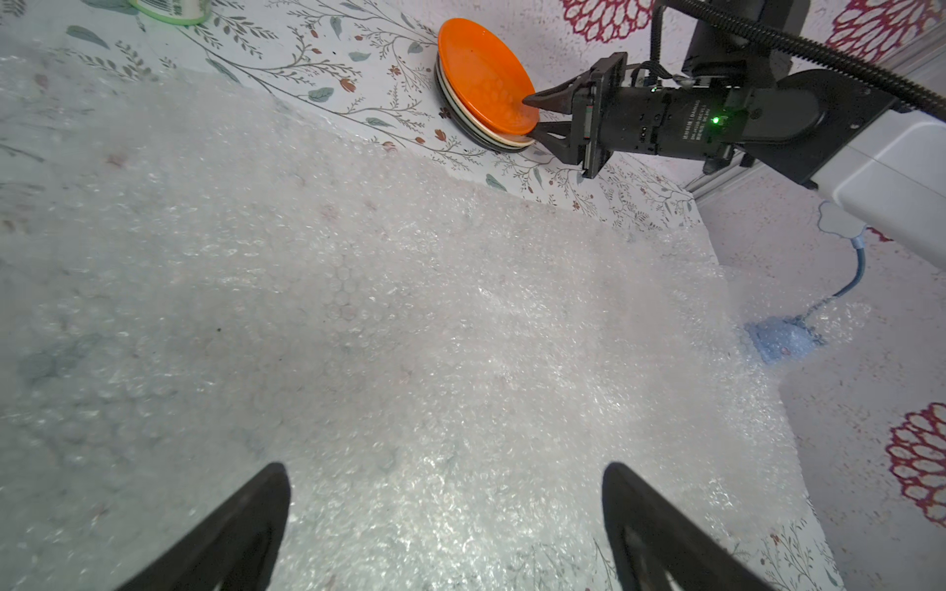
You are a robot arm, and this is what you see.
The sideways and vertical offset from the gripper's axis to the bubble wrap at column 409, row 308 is 35 millimetres left and 41 millimetres down.
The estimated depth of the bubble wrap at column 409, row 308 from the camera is 264 millimetres.
